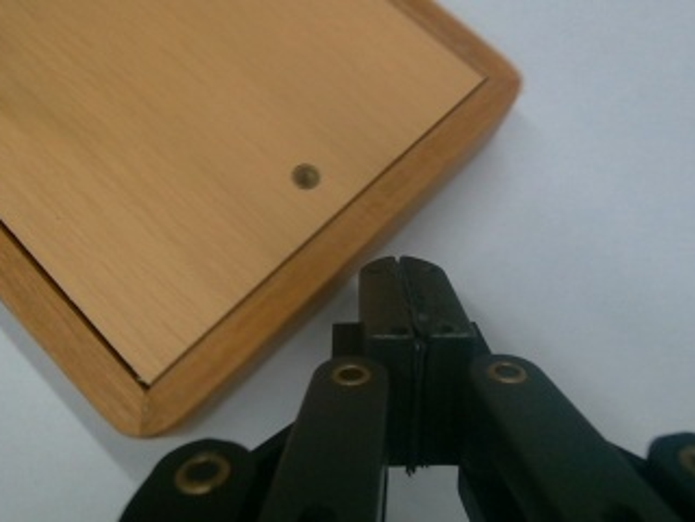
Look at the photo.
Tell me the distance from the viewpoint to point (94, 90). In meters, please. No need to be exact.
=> approximately 0.11 m
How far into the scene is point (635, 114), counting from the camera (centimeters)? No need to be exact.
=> approximately 14 cm
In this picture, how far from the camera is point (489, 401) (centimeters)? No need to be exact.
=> approximately 6 cm
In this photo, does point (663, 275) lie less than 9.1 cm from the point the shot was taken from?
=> no
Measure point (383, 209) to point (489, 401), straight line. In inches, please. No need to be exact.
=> approximately 2 in
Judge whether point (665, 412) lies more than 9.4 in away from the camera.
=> no
